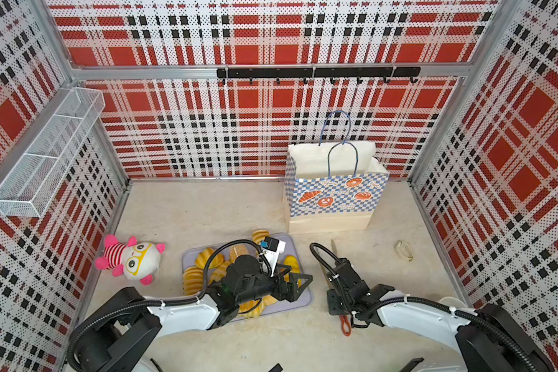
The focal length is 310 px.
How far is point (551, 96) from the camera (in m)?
0.69
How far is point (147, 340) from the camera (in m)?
0.45
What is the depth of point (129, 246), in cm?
95.4
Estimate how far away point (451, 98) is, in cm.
99.2
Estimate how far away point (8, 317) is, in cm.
69.5
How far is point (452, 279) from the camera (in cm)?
101.1
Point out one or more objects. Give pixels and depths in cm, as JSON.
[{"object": "yellow striped fake bread", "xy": [291, 260], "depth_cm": 95.1}, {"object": "ridged fake bread top", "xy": [259, 235], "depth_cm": 100.8}, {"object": "white wire mesh basket", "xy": [27, 190], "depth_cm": 69.2}, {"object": "blue checkered paper bag", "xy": [333, 182], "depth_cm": 88.8}, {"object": "lilac tray", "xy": [240, 266], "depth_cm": 65.8}, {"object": "black hook rail", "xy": [277, 73], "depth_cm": 89.9}]
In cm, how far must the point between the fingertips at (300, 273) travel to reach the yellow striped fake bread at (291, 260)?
14.4
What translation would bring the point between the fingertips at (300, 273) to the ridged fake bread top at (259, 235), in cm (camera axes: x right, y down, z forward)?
-10.6, -8.1, 20.1
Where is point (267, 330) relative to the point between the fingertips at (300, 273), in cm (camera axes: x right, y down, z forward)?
-8.6, 17.0, 5.1
